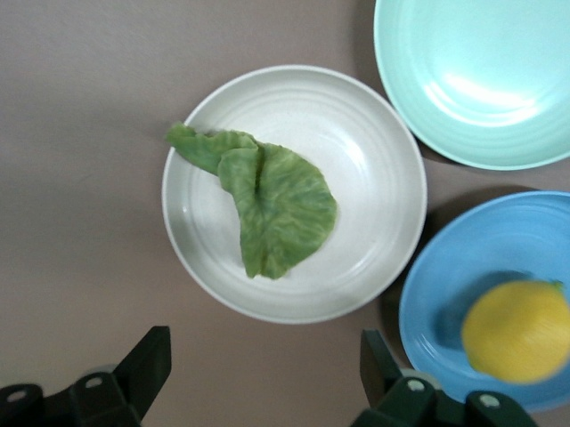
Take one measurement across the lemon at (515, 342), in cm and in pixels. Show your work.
True span: about 7.3 cm
Endpoints: (515, 281), (515, 382)
Apparent span = 382 - 281 = 101 px
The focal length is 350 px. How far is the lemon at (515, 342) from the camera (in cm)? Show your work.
Depth = focal length * true span / apparent span = 350 * 7.3 / 101 = 25.3 cm
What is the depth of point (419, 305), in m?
0.282
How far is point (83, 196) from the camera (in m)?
0.291
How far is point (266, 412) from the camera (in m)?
0.341
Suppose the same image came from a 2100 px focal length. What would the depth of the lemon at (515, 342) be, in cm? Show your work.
Depth = focal length * true span / apparent span = 2100 * 7.3 / 101 = 151.8 cm
